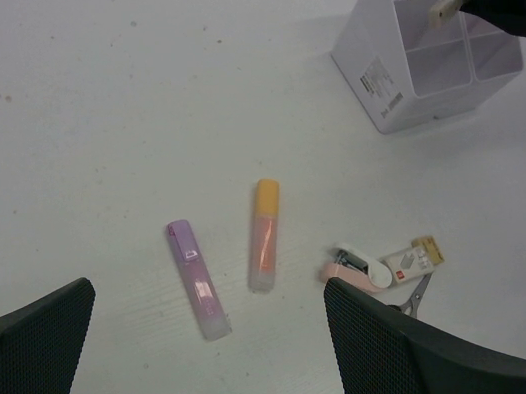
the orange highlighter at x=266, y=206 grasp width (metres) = 0.024
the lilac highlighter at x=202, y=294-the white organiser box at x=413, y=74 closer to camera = lilac highlighter
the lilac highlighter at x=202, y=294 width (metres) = 0.025
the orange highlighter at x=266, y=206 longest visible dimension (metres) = 0.118
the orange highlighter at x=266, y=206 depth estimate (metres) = 0.401
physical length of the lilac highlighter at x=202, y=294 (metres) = 0.117
